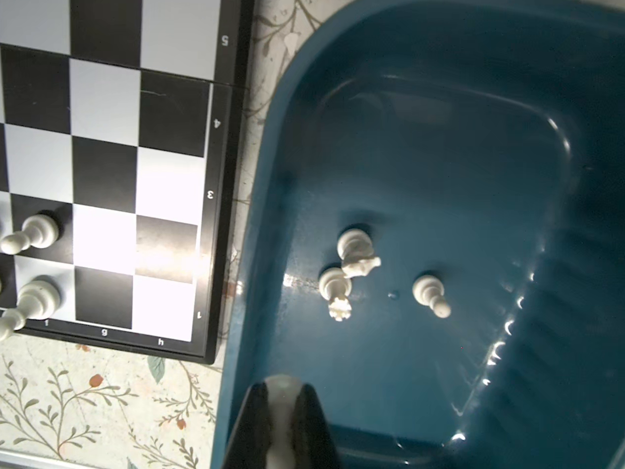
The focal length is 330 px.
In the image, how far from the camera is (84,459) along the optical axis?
0.230m

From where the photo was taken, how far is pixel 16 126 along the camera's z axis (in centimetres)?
14.3

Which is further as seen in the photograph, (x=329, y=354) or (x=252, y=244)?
(x=329, y=354)

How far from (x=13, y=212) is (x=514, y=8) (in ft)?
0.729

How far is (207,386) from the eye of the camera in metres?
0.214

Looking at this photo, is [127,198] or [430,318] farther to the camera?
[430,318]

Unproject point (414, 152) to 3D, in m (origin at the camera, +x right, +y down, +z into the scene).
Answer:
(0.050, -0.039, 0.169)

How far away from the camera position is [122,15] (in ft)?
0.432

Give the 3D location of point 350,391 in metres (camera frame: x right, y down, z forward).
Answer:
(0.022, 0.090, 0.214)

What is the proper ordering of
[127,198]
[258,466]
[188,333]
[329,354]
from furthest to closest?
[329,354] → [188,333] → [127,198] → [258,466]

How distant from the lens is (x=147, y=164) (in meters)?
0.152

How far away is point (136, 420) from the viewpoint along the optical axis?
0.220 m

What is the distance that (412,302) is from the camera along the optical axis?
0.196 metres

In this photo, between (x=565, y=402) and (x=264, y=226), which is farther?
(x=565, y=402)

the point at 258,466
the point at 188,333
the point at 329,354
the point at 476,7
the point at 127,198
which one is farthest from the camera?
the point at 329,354

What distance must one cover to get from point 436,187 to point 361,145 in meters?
0.044

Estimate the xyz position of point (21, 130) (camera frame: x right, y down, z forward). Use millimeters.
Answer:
(-138, -46, 143)

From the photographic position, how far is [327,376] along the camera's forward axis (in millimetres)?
210

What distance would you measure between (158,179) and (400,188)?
0.397ft

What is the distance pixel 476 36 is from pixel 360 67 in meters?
0.049

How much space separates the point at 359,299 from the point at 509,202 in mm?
91

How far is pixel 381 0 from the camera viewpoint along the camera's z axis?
0.093m

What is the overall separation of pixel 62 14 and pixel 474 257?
226mm
